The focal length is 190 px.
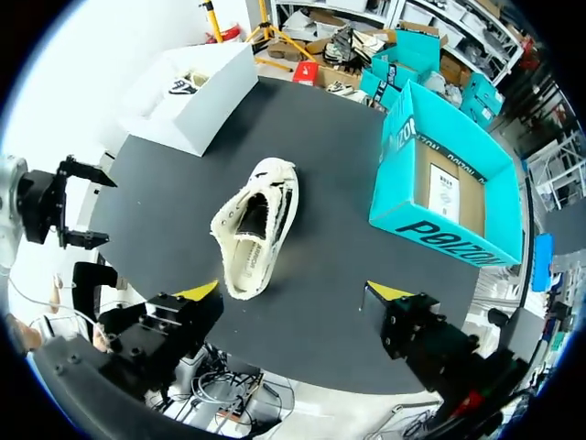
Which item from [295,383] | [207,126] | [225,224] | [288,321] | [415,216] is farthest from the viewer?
[295,383]

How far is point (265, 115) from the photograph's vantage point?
42.4 centimetres

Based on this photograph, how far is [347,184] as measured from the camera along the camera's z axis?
38.2cm

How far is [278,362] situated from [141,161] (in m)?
0.619

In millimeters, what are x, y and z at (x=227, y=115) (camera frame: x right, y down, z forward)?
(-170, -259, 419)

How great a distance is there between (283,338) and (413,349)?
0.333 metres

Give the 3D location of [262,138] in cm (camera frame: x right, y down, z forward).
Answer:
(-7.3, -18.0, 40.8)

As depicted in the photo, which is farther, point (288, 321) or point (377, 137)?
point (377, 137)

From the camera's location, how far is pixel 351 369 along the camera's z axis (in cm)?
30.3

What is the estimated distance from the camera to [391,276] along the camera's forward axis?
343mm

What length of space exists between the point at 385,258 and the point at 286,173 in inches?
10.01

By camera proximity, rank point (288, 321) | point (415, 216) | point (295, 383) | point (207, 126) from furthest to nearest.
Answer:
point (295, 383), point (207, 126), point (288, 321), point (415, 216)

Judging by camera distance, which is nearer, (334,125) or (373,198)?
(373,198)

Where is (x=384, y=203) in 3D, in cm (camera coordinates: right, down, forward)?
(15.0, -2.4, 29.9)

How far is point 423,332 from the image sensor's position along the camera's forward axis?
54 millimetres

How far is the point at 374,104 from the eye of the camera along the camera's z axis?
3.792ft

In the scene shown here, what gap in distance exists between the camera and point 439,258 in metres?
0.347

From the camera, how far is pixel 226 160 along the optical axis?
39.8cm

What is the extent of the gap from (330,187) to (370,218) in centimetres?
10.0

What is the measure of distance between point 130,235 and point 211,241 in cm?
25.9

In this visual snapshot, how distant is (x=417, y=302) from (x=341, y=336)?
316 mm

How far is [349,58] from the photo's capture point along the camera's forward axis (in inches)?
43.46

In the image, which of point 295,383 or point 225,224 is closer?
point 225,224
